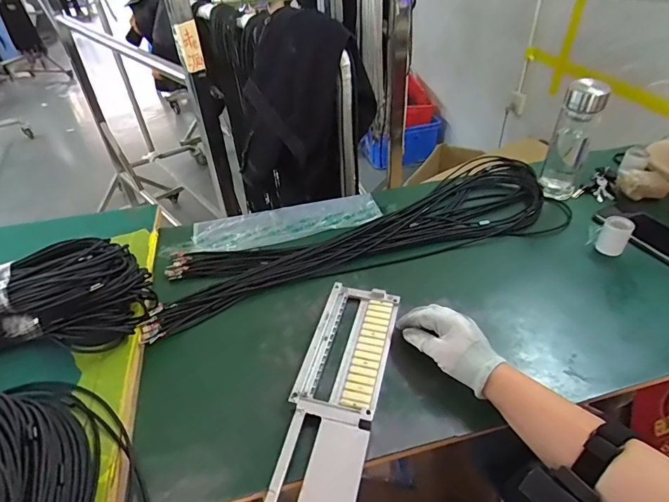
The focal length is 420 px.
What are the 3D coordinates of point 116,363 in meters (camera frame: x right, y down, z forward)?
(-0.279, 0.143, 0.538)

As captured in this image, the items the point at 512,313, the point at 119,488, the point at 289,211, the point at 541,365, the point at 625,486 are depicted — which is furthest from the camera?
the point at 289,211

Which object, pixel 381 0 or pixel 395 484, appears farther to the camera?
pixel 381 0

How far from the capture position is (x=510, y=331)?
57.2 centimetres

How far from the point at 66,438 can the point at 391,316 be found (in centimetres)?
40.0

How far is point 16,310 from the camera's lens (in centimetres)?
55.0

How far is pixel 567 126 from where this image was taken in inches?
29.09

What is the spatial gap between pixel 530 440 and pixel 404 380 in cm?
14.6

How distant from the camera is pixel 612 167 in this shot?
2.777 ft

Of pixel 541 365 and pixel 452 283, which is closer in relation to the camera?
pixel 541 365

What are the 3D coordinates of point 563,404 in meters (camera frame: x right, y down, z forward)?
(0.234, 0.156, 0.429)

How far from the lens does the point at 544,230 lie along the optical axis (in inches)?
28.56

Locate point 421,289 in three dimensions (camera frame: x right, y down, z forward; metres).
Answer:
(0.145, 0.064, 0.705)

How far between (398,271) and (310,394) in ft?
0.910

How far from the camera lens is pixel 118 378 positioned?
525 millimetres

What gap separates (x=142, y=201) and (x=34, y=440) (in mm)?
1696

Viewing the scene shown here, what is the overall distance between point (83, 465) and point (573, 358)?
1.875 feet

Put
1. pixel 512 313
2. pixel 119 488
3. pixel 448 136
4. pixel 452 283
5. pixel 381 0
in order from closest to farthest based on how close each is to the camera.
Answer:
pixel 119 488 < pixel 512 313 < pixel 452 283 < pixel 381 0 < pixel 448 136

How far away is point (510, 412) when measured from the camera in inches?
17.97

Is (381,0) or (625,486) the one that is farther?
(381,0)

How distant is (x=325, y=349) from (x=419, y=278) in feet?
0.774

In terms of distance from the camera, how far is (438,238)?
2.402 ft

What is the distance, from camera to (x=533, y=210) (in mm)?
728
